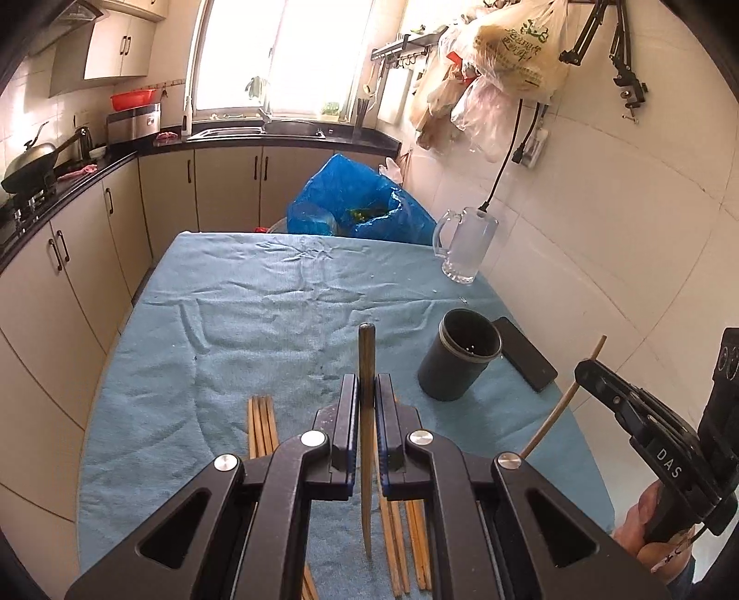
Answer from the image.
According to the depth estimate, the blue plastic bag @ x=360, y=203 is 0.866 meters from the camera.
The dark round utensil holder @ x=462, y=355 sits 0.297 meters from the camera.
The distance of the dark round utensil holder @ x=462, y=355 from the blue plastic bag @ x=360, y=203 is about 0.701 meters.
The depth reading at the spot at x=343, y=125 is 1.643 meters.
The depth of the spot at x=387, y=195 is 0.838 meters.
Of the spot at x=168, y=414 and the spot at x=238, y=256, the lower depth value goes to the spot at x=168, y=414.
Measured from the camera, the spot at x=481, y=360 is 0.295 meters away.
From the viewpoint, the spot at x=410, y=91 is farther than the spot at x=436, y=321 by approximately 0.666 meters.
